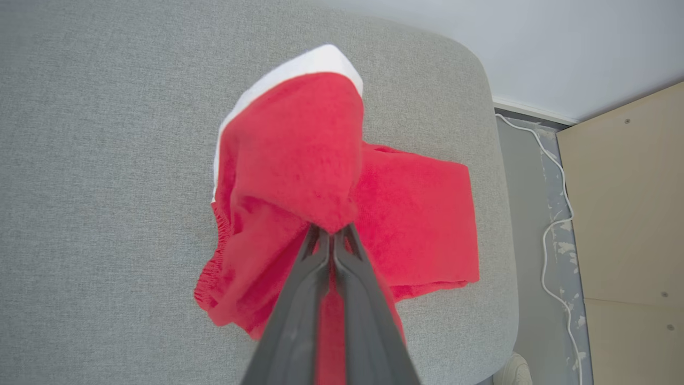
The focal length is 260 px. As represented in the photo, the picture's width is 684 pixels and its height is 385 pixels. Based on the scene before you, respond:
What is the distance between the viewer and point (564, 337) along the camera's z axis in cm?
78.1

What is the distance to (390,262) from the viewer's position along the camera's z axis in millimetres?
251

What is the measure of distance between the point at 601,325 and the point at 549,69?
0.784m

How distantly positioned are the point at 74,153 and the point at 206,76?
0.129m

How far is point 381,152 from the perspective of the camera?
0.894 ft

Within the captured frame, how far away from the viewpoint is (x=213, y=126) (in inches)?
9.72

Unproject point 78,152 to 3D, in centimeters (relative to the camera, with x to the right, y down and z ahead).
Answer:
(-21.8, -3.3, 20.9)

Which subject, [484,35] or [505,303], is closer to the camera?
[505,303]

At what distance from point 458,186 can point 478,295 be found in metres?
0.138

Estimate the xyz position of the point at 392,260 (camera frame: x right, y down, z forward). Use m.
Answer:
(0.049, 0.066, 0.252)

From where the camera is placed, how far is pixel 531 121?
92.8 cm

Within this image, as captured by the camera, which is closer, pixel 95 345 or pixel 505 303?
pixel 95 345

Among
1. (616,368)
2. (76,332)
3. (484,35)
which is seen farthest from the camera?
(616,368)

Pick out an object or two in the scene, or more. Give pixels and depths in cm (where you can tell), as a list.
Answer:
- garment (299,149)
- beige panel (624,203): 74.2 cm
- white cable (545,251)

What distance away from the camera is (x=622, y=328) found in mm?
720

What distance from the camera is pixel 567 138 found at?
0.918m

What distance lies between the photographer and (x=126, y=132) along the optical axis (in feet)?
0.732

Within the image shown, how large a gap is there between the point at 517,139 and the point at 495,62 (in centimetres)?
38.8
